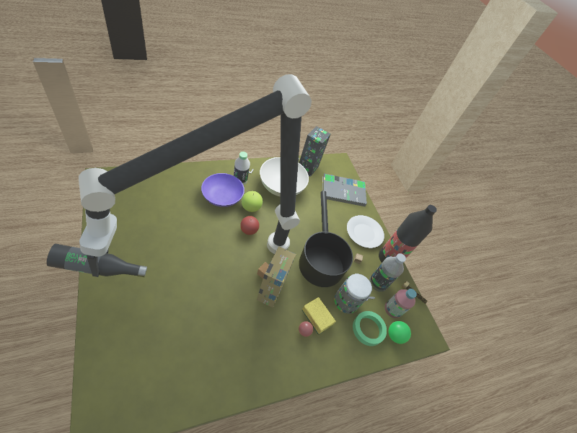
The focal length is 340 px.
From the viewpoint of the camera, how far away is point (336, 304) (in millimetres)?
1130

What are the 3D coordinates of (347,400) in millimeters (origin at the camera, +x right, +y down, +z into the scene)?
(268, 835, 1553)

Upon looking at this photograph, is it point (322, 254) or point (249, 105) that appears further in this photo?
point (322, 254)

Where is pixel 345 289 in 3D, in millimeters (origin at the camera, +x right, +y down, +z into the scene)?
(178, 225, 1059)

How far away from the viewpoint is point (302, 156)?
143.0cm

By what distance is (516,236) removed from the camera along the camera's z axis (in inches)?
94.99

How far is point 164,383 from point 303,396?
81.6cm

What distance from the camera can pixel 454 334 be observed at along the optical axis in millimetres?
1858

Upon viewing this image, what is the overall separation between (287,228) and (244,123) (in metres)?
0.470

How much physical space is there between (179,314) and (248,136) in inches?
66.90

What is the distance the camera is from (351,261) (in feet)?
3.765

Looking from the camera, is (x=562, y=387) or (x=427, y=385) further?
(x=562, y=387)

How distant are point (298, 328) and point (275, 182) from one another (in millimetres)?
614

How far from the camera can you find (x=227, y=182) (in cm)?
134.9

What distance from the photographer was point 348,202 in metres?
1.427

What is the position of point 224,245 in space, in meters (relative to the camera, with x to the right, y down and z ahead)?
(-0.224, 0.100, 1.196)

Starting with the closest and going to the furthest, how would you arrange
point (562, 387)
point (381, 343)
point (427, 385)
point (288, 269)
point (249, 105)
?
point (249, 105)
point (288, 269)
point (381, 343)
point (427, 385)
point (562, 387)

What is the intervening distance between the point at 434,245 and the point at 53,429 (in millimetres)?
2142

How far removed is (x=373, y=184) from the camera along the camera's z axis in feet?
8.010

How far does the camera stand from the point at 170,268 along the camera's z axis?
1.106 meters

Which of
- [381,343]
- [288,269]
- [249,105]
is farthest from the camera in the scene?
[381,343]

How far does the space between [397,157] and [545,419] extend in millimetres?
1727

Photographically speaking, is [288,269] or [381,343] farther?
[381,343]
